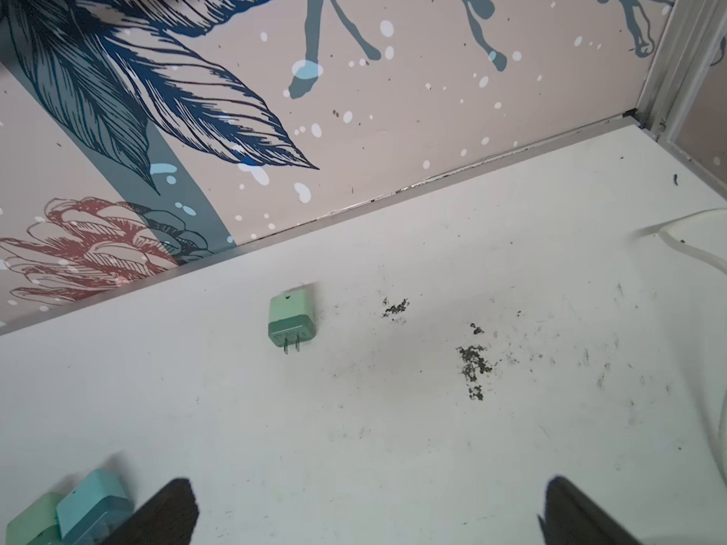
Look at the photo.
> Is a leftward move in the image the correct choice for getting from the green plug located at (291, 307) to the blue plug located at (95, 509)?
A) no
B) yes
B
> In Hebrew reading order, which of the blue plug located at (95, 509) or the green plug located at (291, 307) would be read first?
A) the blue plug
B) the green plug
B
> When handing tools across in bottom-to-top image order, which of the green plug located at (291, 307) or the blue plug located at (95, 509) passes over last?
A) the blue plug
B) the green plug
B
